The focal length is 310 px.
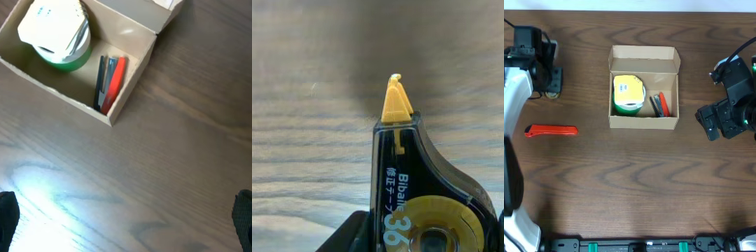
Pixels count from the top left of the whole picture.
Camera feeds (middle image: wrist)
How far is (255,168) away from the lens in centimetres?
21.0

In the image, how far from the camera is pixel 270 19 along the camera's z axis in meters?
0.205

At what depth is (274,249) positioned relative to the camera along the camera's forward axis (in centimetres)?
21.0

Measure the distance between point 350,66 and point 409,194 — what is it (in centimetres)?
13.2

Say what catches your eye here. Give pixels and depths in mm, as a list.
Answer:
- correction tape dispenser (405,176): 81 mm

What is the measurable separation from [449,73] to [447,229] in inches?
5.08

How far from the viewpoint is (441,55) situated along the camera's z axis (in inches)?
7.49

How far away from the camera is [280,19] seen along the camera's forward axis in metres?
0.204

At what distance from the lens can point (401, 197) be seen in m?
0.081

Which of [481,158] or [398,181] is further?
[481,158]

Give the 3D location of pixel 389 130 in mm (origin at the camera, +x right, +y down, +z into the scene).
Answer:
(3, 1, 82)

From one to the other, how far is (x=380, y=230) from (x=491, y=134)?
0.420 ft

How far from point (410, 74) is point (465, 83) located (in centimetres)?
3.5

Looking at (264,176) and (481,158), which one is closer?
(481,158)

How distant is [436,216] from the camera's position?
79 mm

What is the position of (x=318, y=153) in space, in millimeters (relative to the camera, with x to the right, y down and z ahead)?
(-36, 17, 204)

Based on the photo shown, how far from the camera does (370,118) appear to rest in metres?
0.198

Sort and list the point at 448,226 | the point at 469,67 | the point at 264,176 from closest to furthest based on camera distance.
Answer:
the point at 448,226
the point at 469,67
the point at 264,176
